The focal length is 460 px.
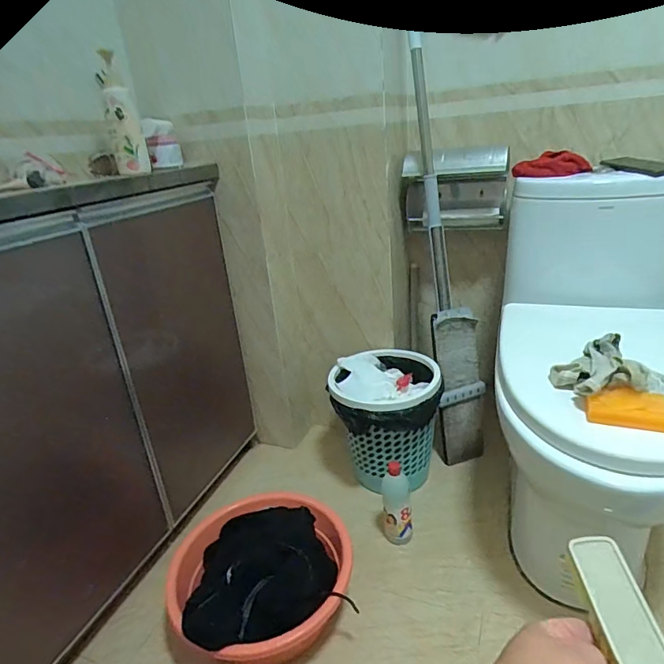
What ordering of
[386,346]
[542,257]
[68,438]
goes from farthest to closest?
[386,346], [542,257], [68,438]

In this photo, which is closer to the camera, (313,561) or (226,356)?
(313,561)

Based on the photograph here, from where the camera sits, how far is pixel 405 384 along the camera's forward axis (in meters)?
1.105

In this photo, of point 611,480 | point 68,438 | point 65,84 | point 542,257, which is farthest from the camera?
point 542,257

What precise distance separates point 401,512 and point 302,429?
43.0 centimetres

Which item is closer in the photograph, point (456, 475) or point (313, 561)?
point (313, 561)

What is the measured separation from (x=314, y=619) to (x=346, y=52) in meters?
1.076

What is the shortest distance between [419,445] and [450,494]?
0.149m

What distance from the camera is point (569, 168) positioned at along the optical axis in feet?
3.143

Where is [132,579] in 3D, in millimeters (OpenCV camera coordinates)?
(-417, 518, 968)

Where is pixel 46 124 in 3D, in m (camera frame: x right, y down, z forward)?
(-0.511, -0.373, 0.828)

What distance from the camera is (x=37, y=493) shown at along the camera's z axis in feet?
2.404

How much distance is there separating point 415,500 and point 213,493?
50.2 centimetres

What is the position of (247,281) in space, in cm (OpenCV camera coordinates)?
(-20.9, -12.5, 113.8)

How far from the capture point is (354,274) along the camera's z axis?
1.161 metres

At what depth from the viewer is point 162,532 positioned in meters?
0.979

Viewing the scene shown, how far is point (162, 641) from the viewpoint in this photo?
0.866 m

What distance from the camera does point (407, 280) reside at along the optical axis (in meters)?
1.265

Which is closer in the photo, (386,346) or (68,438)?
(68,438)

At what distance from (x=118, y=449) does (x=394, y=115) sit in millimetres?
933

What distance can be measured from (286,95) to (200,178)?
0.270 meters

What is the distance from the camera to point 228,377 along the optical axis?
1.221 m

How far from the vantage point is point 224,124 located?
98.3 centimetres
